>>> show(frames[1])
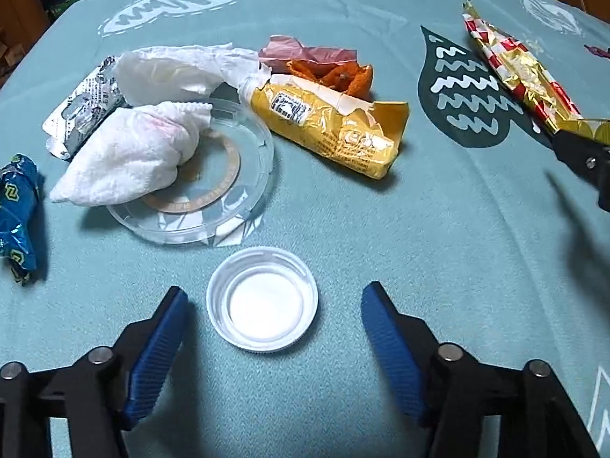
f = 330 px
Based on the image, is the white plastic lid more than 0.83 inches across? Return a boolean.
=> True
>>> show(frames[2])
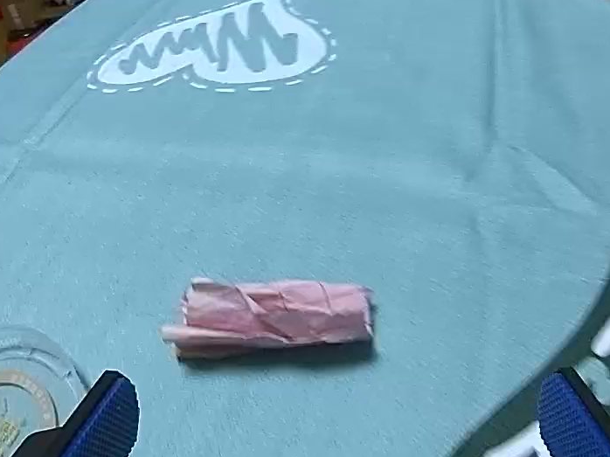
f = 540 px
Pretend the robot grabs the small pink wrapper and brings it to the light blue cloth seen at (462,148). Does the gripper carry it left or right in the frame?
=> Right.
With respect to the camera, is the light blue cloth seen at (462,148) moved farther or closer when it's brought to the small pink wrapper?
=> Closer.
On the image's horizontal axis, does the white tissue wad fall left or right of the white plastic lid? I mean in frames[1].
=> Left.
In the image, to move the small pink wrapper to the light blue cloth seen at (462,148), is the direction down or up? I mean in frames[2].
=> Up.
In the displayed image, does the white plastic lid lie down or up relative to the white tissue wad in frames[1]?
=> Down.
